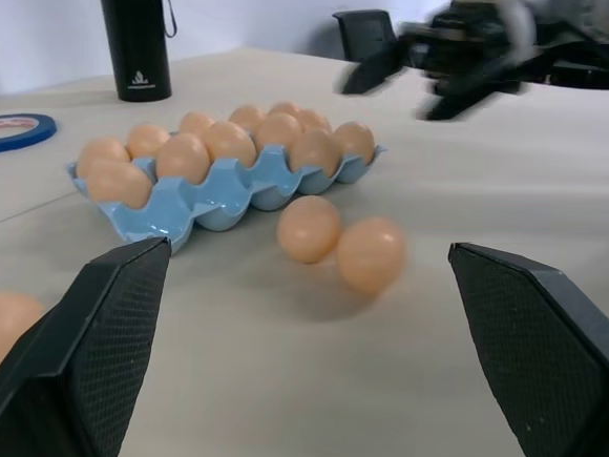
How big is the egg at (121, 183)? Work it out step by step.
Actual size ≈ 4.2 cm
Edge pixels: (86, 177), (151, 189)
Apparent size = √((151 − 86)² + (189 − 177)²) = 66 px
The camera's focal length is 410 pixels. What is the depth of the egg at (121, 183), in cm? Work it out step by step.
Distance = focal length × actual size ÷ apparent size = 410 × 4.2 ÷ 66 = 26.1 cm
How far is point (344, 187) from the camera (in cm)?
35.9
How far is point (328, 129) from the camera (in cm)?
35.9
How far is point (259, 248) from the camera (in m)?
0.28
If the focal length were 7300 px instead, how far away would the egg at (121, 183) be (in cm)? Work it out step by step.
Distance = focal length × actual size ÷ apparent size = 7300 × 4.2 ÷ 66 = 464.5 cm
